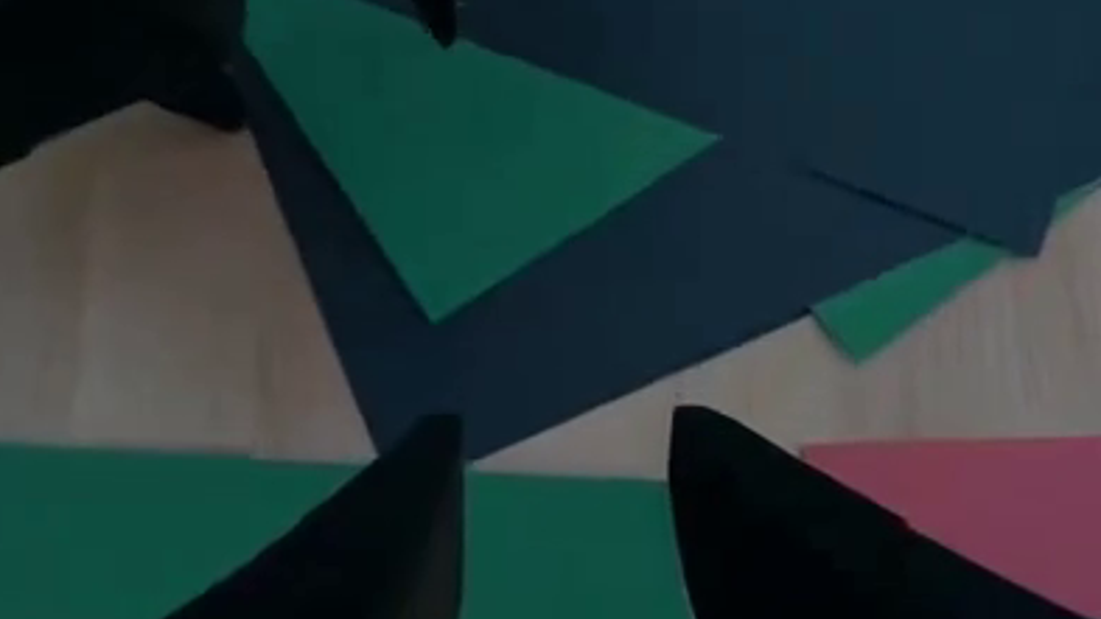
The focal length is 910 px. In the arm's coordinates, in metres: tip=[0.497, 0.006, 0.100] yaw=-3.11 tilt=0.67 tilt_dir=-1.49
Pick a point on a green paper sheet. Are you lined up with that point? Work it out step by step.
Green paper sheet: pixel (483, 152)
Spot straight below the gripper: (540, 510)
Gap right in the picture ≈ -0.012 m
Gap up in the picture ≈ 0.084 m
Picture right, in the arm's axes = (cos(yaw), sin(yaw)) = (cos(-3.11), sin(-3.11)) = (-1.000, -0.032)
Picture up, in the arm's axes = (-sin(yaw), cos(yaw)) = (0.032, -1.000)
Move = gap right * picture right + gap up * picture up = -0.012 * (-1.000, -0.032) + 0.084 * (0.032, -1.000) = (0.015, -0.084) m
New position = tip + move = (0.497, 0.006) + (0.015, -0.084) = (0.512, -0.078) m
Length of the move = sqrt(0.015^2 + (-0.084)^2) = 0.085 m
Lined up (within 0.02 m)? 0.085 >= 0.02, so no
